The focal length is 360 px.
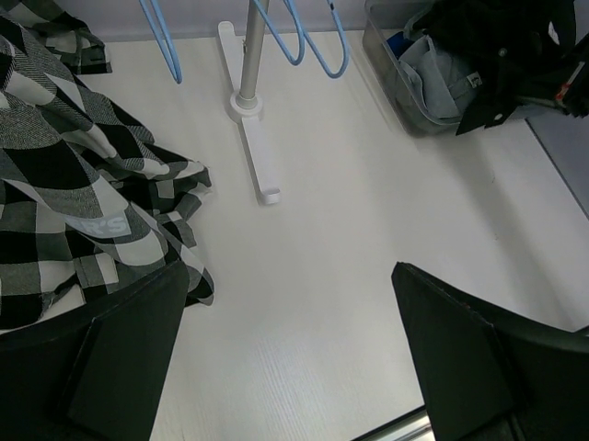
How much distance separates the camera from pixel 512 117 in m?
0.731

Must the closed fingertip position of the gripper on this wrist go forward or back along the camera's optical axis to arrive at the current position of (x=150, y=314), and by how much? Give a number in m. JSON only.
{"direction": "back", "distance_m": 0.040}

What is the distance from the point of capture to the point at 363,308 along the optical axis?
52.8 centimetres

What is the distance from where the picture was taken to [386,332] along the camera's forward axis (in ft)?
1.714

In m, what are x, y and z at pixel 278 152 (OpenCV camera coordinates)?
(-0.029, -0.119, 0.601)

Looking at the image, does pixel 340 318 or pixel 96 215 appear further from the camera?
pixel 340 318

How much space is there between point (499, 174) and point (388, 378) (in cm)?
46.4

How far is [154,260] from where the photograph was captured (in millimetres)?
336

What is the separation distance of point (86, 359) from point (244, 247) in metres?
0.447

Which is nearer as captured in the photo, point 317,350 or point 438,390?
point 438,390

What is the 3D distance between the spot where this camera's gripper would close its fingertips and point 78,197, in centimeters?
18.8

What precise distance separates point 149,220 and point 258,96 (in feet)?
1.062

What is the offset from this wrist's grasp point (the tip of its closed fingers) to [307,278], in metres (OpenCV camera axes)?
(0.019, 0.061, 0.377)

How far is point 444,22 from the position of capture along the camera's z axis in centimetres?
61.6

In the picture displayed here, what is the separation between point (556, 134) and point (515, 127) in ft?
0.268

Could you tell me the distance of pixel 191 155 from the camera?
56.2 centimetres

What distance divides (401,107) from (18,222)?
0.629m

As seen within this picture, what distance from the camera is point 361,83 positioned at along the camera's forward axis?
2.338ft

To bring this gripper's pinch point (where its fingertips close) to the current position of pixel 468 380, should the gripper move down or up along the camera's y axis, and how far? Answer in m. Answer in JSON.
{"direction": "down", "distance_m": 0.019}

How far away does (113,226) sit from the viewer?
28.7 centimetres

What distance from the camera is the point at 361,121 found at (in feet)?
2.203

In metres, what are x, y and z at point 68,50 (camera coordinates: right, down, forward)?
(-0.369, -0.283, 0.576)

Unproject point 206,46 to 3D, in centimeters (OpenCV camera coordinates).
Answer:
(-16.5, -32.8, 65.8)

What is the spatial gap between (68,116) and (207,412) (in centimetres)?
35.7

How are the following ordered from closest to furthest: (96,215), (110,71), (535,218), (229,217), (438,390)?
(438,390)
(96,215)
(229,217)
(110,71)
(535,218)

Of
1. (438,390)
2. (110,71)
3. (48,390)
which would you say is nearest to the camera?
(48,390)

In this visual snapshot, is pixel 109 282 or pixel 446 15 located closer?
pixel 109 282
